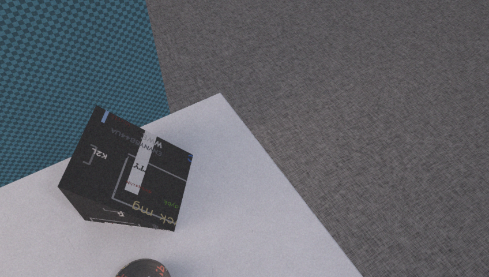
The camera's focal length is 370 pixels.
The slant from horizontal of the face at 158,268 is 59 deg.
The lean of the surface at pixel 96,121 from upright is 52 deg.
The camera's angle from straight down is 36 deg.
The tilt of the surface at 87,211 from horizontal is 90 deg.
